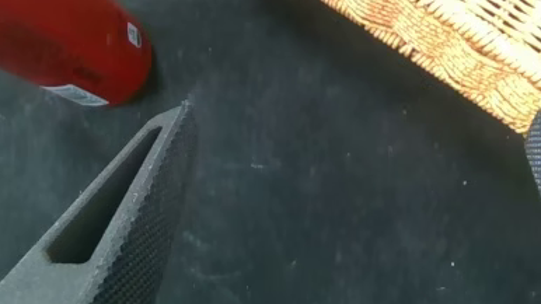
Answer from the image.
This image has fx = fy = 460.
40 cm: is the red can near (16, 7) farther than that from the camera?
No
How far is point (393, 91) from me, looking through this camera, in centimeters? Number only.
23.0
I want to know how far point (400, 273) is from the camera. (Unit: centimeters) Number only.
21.4
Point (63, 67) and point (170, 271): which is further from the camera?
point (170, 271)
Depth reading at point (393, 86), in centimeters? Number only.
23.1
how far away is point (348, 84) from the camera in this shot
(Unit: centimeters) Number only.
23.6
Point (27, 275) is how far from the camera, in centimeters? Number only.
7.8
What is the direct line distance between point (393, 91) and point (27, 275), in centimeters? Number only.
19.0
